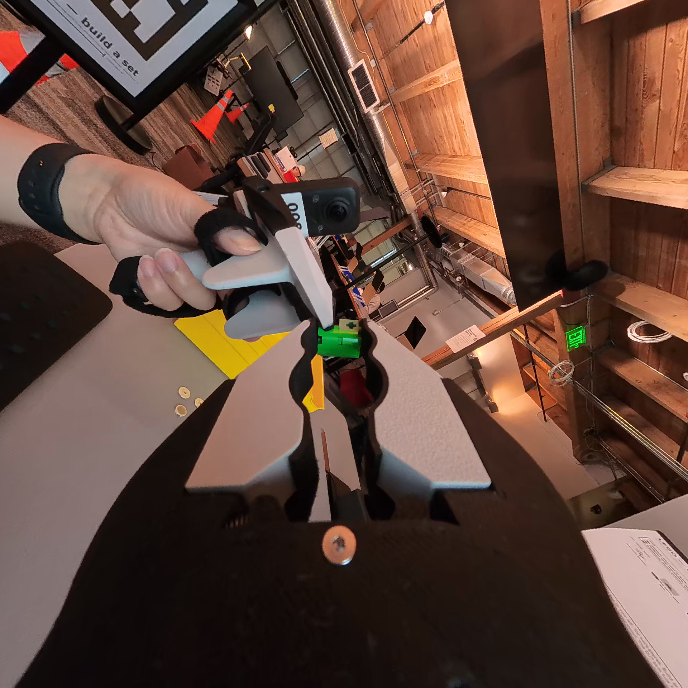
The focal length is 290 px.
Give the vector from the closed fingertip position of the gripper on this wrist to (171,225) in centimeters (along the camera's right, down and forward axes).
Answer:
(-10.7, -6.1, 2.9)

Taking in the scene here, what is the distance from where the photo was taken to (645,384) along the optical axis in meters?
3.529

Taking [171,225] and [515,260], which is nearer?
[171,225]

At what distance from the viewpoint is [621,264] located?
10.501 ft

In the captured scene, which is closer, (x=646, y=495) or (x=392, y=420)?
(x=392, y=420)

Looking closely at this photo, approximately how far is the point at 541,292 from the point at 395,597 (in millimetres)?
4090

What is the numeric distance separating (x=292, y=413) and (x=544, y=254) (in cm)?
383.9

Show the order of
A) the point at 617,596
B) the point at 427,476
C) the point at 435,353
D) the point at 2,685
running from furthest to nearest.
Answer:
1. the point at 435,353
2. the point at 617,596
3. the point at 2,685
4. the point at 427,476

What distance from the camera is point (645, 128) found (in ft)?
7.496

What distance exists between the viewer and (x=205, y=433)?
0.075m

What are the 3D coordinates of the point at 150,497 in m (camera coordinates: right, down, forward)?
(-0.041, 0.032, 0.061)

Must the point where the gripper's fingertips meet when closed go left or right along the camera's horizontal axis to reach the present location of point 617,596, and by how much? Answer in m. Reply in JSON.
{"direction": "right", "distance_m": 0.367}

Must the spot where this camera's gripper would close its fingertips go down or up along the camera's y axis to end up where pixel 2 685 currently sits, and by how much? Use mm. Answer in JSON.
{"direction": "down", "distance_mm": 207}

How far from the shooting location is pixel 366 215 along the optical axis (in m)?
2.167

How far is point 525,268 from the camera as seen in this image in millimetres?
3152

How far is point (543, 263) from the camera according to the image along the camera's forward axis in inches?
124.12

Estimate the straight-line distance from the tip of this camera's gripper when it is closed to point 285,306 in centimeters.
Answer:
5.1

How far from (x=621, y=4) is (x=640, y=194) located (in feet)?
4.003

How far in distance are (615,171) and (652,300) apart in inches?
52.47

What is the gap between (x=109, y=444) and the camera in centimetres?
27.9

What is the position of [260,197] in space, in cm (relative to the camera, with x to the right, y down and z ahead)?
(-4.9, -8.7, 17.1)

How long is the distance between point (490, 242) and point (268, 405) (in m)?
5.743

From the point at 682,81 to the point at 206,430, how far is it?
11.399ft

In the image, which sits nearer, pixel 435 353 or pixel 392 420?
pixel 392 420

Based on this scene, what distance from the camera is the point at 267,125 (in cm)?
224.1

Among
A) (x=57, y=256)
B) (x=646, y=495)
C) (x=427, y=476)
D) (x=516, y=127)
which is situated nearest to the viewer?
(x=427, y=476)

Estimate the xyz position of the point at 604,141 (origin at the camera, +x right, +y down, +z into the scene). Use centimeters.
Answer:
(232.4, -180.5, 257.6)
